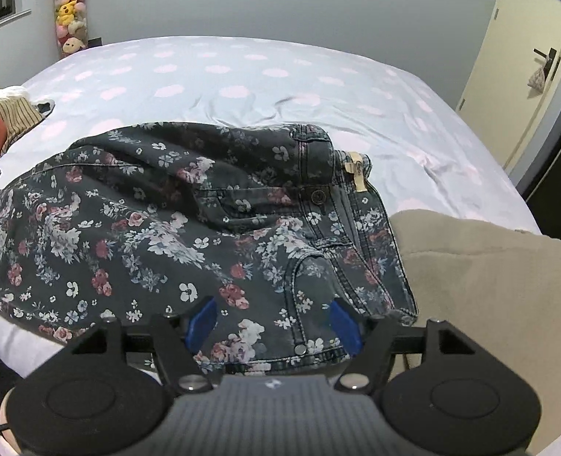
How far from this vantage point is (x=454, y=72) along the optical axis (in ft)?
4.373

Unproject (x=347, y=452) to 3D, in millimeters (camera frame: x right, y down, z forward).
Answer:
(12, 40, 35)

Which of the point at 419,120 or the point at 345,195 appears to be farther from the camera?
the point at 419,120

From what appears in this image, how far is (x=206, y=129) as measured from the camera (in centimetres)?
25.1

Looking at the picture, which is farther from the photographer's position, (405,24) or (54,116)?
(405,24)

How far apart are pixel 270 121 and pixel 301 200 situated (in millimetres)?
225

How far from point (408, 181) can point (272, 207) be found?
0.246m

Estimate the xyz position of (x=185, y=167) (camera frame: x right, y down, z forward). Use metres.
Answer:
(-0.090, -0.058, 0.246)

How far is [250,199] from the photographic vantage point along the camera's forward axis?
0.268 metres

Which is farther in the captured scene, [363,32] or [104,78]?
[363,32]

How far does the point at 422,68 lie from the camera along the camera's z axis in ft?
4.424

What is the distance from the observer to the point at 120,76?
55.3 centimetres

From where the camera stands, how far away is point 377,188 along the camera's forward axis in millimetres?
371

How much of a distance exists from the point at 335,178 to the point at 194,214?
14.5 cm

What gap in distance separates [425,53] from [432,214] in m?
1.643

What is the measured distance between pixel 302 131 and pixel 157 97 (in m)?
0.385

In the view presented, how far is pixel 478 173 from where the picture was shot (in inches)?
18.52

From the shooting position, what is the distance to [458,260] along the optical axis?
0.217 m

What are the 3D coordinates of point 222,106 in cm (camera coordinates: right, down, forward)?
(-10.4, -22.2, 46.0)

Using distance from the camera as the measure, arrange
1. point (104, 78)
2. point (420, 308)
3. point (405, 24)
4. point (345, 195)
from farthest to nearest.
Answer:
point (405, 24) → point (104, 78) → point (345, 195) → point (420, 308)

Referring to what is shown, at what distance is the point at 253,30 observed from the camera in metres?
1.212

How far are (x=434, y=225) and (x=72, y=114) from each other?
0.665 m

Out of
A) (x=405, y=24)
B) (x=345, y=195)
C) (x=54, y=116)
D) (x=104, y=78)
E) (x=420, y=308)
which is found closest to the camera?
(x=420, y=308)
